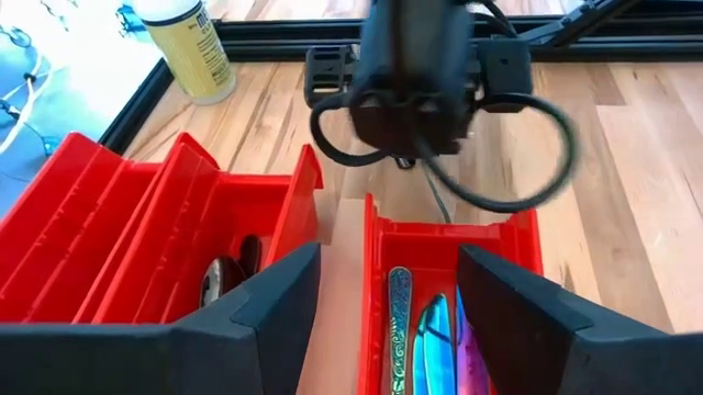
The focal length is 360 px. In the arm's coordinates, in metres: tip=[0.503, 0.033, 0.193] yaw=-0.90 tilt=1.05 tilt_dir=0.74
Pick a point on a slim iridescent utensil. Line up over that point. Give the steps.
Slim iridescent utensil: pixel (399, 275)
Spot straight below the gripper: (402, 394)
Gap right in the image ≈ 0.005 m
Gap up in the image ≈ 0.085 m
Image right, in the arm's axes = (cos(yaw), sin(yaw)) = (cos(-0.90), sin(-0.90)) = (0.622, -0.783)
Image up, in the arm's axes = (-sin(yaw), cos(yaw)) = (0.783, 0.622)
Move = gap right × image right + gap up × image up = 0.005 × (0.622, -0.783) + 0.085 × (0.783, 0.622) = (0.070, 0.049) m
New position = tip + move = (0.503, 0.033) + (0.070, 0.049) = (0.573, 0.082) m
Length of the move = √(0.070² + 0.049²) = 0.085 m
Lined up before the move (within 0.02 m)? 0.085 ≥ 0.02, so no
